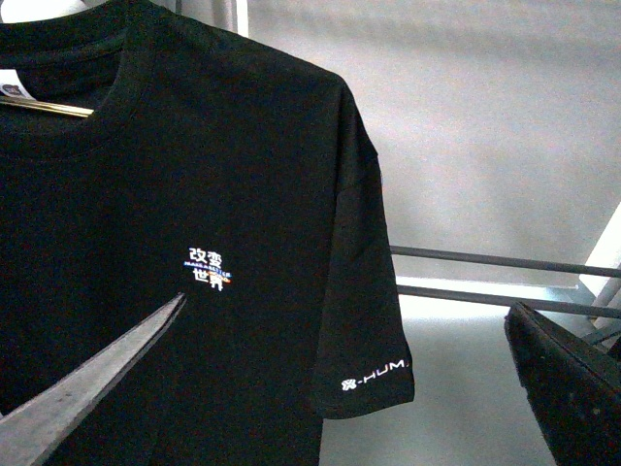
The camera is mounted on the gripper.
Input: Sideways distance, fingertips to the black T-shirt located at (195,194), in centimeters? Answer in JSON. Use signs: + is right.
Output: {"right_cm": -10.0}
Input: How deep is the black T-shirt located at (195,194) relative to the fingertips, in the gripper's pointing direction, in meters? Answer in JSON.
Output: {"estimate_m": 0.203}
